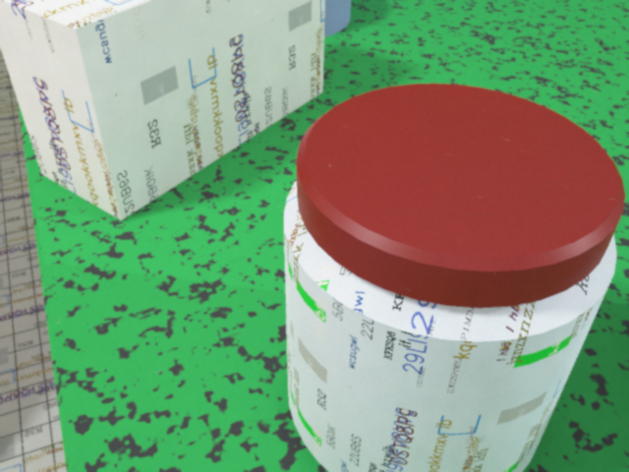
[request] What distance is point <102, 42> from the camera at (centimetres)?
[reply] About 25.3 cm
[request] Which one is more distant from the lens: point <567, 246> or point <520, 468>?
[reply] Point <520, 468>
[request] Tell me how far into the scene point <168, 122> sits, measured from the camera. I need it in centimetres.
[reply] About 30.0 cm
[request] Please estimate how far point <327, 60> lies from the jar at <441, 276>. I need it in centimetres.
[reply] About 33.1 cm
[request] Is point <293, 441> nearer the camera than the jar at <441, 276> is?
[reply] No
[request] Report the depth value at point <327, 60>. I need it in centimetres.
[reply] About 43.7 cm
[request] Say how far point <102, 42> is from point <520, 468>. I need it in centimetres.
[reply] About 21.7 cm
[request] Tell me the distance from the viewpoint to point <489, 326>. I need it in centimetres.
[reply] About 14.0 cm
